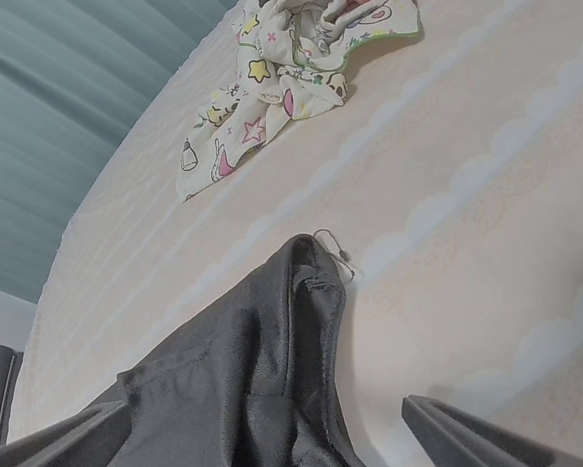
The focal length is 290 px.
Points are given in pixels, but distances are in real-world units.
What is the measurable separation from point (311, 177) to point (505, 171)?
119mm

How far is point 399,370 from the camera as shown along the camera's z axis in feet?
0.369

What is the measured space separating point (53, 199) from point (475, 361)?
210.3 cm

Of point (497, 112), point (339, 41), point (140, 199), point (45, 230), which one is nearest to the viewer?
point (497, 112)

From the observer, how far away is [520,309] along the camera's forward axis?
0.095m

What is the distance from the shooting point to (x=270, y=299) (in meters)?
0.144

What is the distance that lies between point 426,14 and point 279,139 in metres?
0.169

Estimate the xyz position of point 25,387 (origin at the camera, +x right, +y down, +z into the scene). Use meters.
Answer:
(-0.768, 0.438, 0.581)

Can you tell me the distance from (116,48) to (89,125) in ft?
1.424

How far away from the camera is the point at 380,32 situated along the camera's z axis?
19.9 cm

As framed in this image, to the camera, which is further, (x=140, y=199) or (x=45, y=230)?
(x=45, y=230)

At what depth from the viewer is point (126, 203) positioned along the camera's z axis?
527 mm

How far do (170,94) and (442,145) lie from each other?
34.69 inches

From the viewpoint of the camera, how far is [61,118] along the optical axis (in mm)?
1232

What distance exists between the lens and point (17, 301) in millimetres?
1780

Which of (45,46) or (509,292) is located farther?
(45,46)

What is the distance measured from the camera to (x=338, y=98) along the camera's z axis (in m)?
0.216

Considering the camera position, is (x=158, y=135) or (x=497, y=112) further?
(x=158, y=135)

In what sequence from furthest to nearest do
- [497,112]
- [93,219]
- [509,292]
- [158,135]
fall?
[93,219] > [158,135] > [497,112] > [509,292]

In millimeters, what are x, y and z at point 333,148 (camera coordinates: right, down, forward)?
(30, -59, 205)

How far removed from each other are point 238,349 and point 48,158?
6.138 ft

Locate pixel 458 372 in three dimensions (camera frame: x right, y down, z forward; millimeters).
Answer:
(65, 51, 99)

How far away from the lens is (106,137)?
1.390 m
